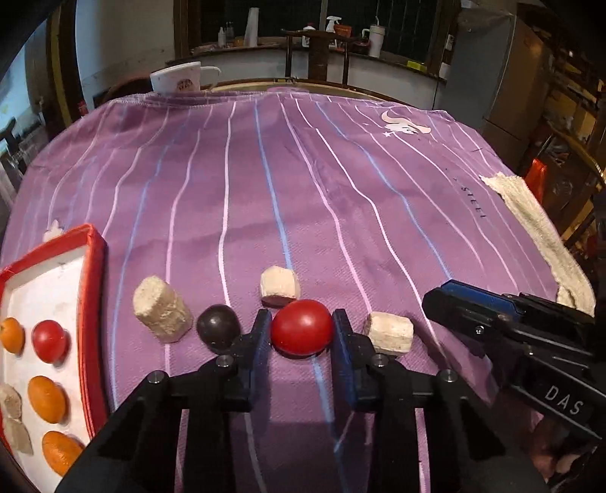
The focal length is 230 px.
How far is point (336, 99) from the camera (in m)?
0.41
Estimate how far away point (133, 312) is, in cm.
12.4
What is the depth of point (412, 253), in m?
0.17
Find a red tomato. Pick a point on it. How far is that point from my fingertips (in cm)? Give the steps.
Where the fingertips would meet: at (301, 315), depth ≈ 13.1 cm
Red tomato: at (302, 327), depth ≈ 10.7 cm
Ahead = object depth - fingertip depth = 10.7 - 13.1 = -2.4 cm
Right of the fingertips ≈ 0.0 cm
Down from the fingertips ≈ 0.0 cm
Distance = √(ahead² + right² + down²) = √((-2.4)² + 0.0² + 0.0²) = 2.4 cm
